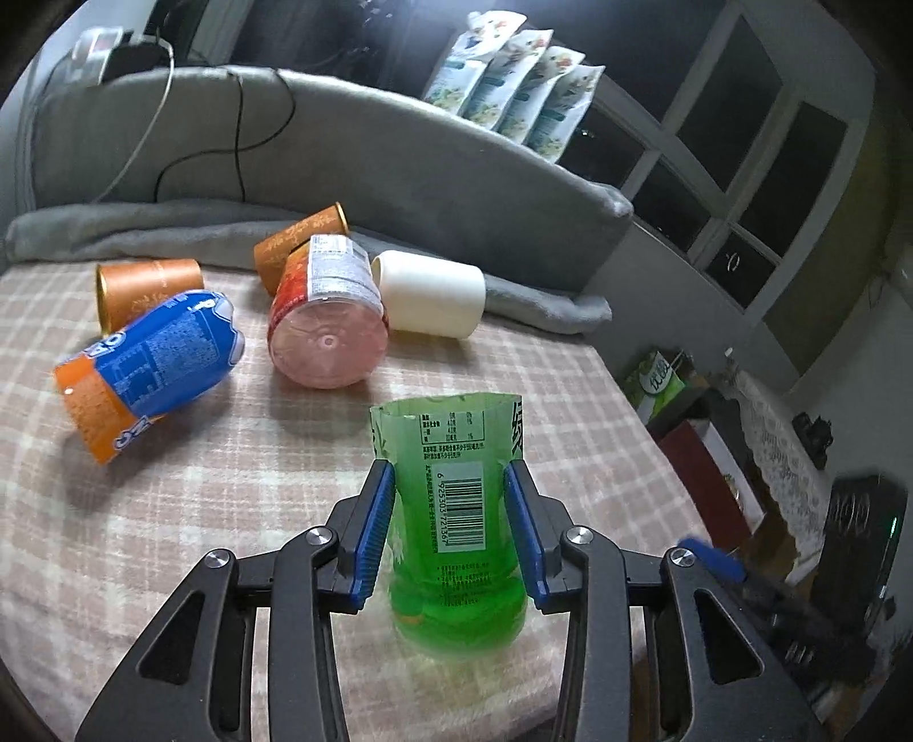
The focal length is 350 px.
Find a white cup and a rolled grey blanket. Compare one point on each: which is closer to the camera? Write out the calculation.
White cup: at (431, 294), depth ≈ 29.0 cm
Rolled grey blanket: at (172, 229), depth ≈ 24.3 cm
Compare the depths: 24.3 < 29.0
Answer: rolled grey blanket
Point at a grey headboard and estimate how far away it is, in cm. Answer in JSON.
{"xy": [400, 154], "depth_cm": 30.2}
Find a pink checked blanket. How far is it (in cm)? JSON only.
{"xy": [172, 514], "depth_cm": 13.5}
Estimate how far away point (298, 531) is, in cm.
16.6
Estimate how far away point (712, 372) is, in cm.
83.2
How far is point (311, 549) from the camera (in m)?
0.075
